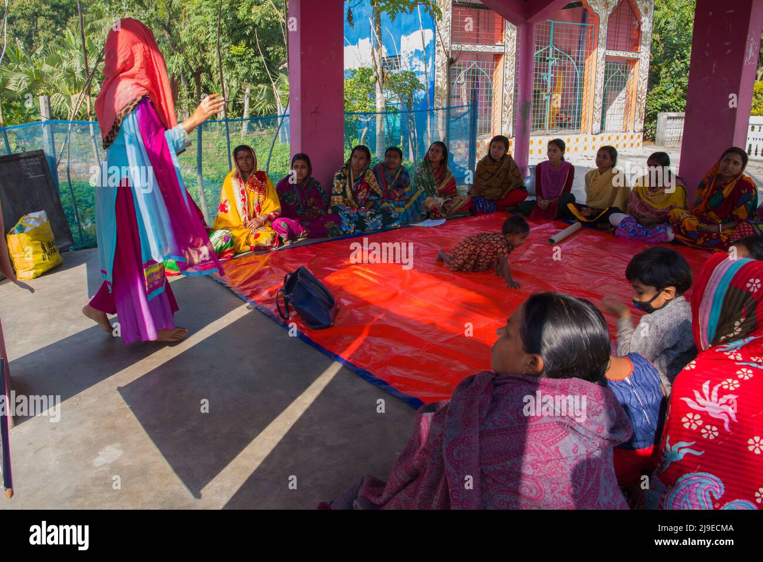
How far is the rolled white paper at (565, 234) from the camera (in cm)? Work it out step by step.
Endpoints: (548, 243), (581, 224)
True size ≈ 41.2 cm
Size in pixels = √((581 − 548)² + (243 − 224)²) = 38 px
Focal length ≈ 590 px
Depth = focal length × true size / size in pixels = 590 × 41.2 / 38 = 639.7 cm
